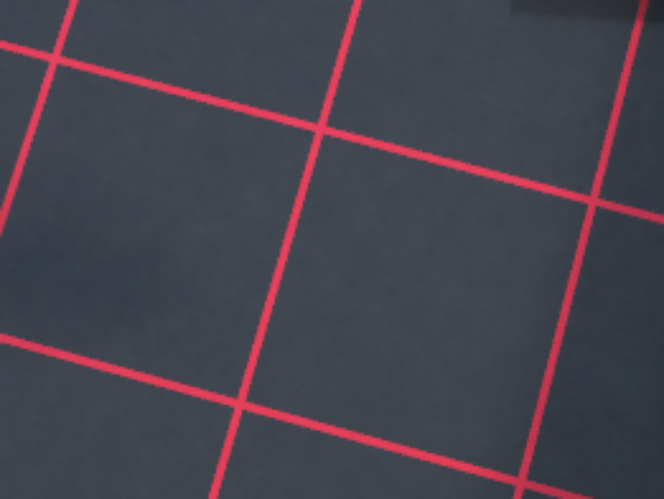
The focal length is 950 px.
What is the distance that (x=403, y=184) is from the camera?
146mm

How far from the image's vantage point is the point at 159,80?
153 mm

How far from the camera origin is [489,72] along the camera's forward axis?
0.476 feet

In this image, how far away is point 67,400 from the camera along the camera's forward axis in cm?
15.0

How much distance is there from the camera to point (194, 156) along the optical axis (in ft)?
0.495

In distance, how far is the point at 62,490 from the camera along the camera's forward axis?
0.488 ft

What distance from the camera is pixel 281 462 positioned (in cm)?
14.4

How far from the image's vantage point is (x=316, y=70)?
149 millimetres
